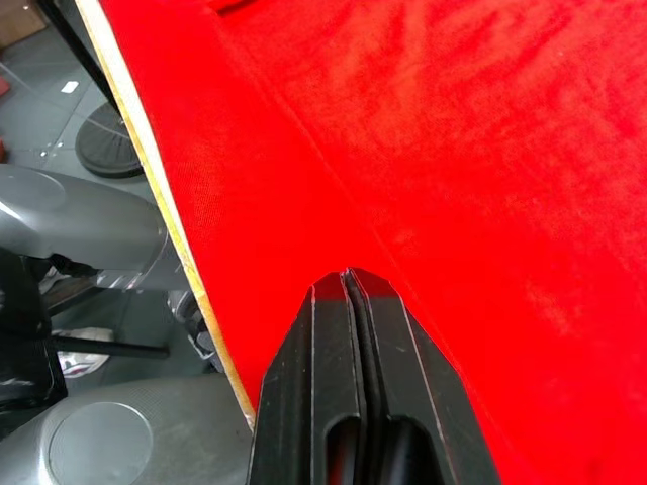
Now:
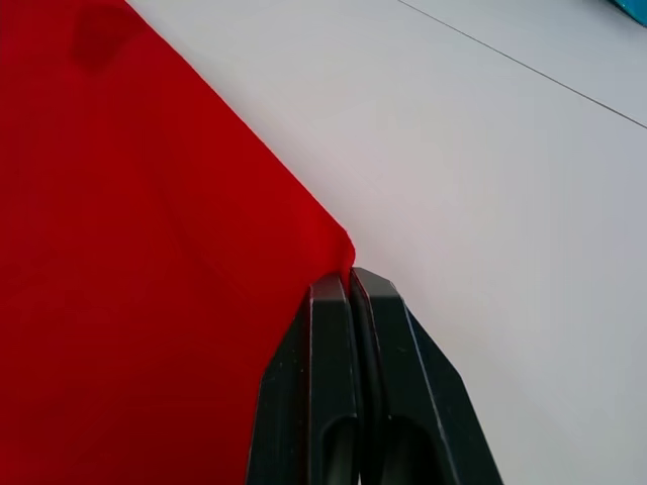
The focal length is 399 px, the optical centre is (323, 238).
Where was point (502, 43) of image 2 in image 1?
out of view
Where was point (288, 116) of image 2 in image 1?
out of view
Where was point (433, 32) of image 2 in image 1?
out of view
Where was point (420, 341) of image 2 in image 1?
on the gripper
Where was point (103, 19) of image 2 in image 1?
out of view
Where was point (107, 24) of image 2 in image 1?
out of view
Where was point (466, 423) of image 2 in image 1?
on the gripper
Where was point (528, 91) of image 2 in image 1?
out of view
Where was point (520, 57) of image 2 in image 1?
out of view
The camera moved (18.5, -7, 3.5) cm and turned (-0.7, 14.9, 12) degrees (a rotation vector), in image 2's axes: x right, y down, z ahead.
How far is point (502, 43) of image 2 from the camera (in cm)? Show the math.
Same point in image 1: out of view, so can't triangulate
Estimated depth ~ 20.3 cm
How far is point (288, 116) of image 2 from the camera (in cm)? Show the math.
Same point in image 1: out of view, so can't triangulate
Estimated depth ~ 17.0 cm
